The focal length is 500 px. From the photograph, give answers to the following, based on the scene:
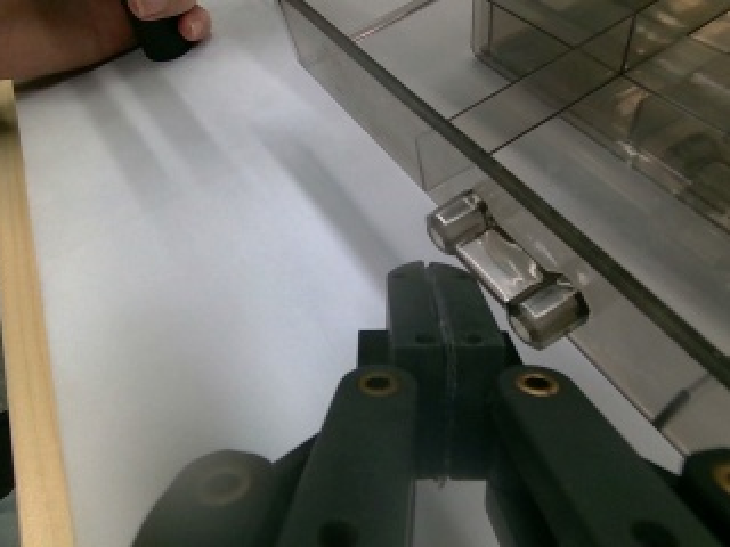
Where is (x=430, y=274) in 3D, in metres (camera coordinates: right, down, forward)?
(0.013, 0.000, 0.100)

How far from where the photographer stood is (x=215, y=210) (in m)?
0.179

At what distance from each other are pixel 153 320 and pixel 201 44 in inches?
6.48

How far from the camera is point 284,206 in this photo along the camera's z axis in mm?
175

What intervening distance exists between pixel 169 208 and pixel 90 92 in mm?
106

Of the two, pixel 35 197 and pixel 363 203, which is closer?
pixel 363 203

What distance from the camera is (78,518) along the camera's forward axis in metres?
0.123

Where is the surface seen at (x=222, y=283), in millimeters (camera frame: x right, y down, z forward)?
(-45, 3, 159)

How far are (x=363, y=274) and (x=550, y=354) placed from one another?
0.059 metres

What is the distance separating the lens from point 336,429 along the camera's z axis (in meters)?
0.061

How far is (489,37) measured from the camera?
0.196 meters

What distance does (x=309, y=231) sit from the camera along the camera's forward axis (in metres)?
0.166

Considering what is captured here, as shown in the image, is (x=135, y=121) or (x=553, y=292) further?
(x=135, y=121)

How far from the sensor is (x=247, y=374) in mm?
139

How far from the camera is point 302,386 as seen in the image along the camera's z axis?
0.439 feet

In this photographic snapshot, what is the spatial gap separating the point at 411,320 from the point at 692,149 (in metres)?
0.131

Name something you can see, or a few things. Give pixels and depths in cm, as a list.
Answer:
- small glossy bar handle (505, 274): 8.6 cm

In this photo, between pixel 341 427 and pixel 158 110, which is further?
pixel 158 110
